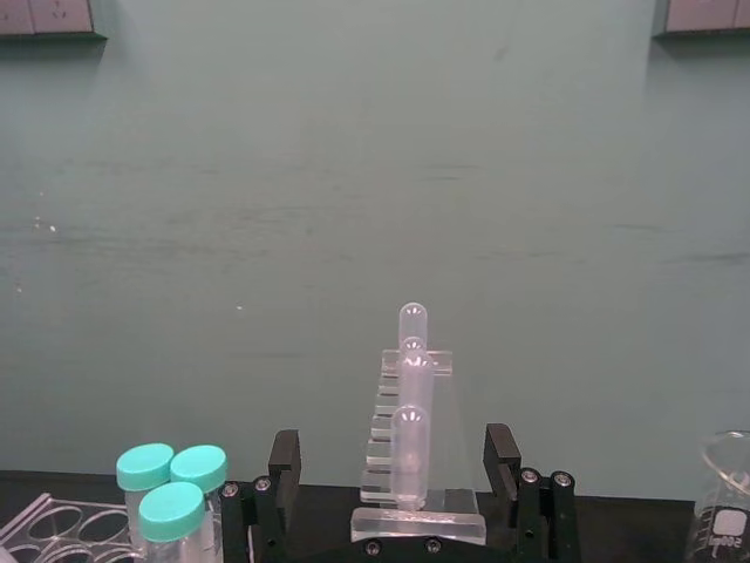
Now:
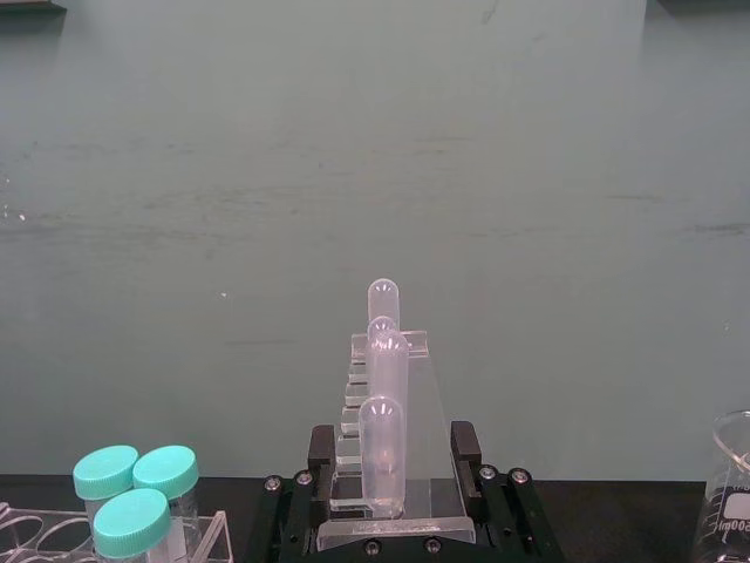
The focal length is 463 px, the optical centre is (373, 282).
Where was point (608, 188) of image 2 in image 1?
[612, 217]
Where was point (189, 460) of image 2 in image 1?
[220, 458]
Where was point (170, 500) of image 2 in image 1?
[205, 493]
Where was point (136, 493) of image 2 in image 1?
[175, 485]
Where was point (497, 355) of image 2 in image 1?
[501, 375]
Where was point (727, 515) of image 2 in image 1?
[716, 531]
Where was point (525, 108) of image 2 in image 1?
[533, 140]
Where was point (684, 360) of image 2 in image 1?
[685, 386]
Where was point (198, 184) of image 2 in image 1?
[220, 202]
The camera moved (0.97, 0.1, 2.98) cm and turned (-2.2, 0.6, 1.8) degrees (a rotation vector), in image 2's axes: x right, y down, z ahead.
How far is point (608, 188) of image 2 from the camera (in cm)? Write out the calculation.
Match in image 1: (612, 217)
Lens distortion: small
Without the rotation = (612, 217) rotated by (2.2, -0.6, -1.8) degrees = (605, 192)
Disparity in y = 192 − 188 = 4 px, too small to triangulate
Estimated depth ≈ 65.5 cm
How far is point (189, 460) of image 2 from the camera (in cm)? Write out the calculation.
Match in image 1: (220, 458)
Lens distortion: small
Without the rotation = (220, 458) rotated by (2.2, -0.6, -1.8) degrees = (222, 443)
Disparity in x = 222 − 189 = 33 px
Pixels from centre = 222 − 373 = -151 px
Depth = (focal length × move right − pixels from centre × move ahead) ÷ disparity = (463 × 0.97 − (-151) × 2.98) ÷ 33 = (449.11 − (-449.98)) ÷ 33 = 899.09 ÷ 33 = 27.2 cm
